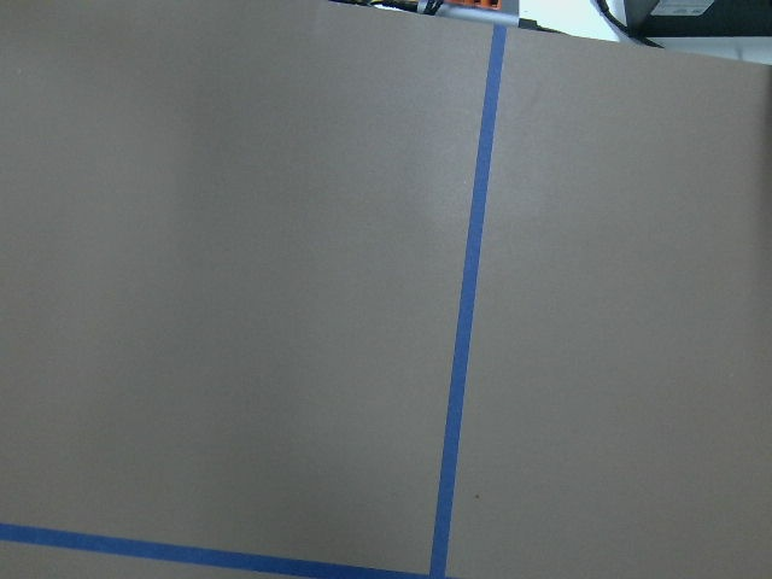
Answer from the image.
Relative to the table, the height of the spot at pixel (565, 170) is 0.0 inches.
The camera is 15.1 inches above the table.
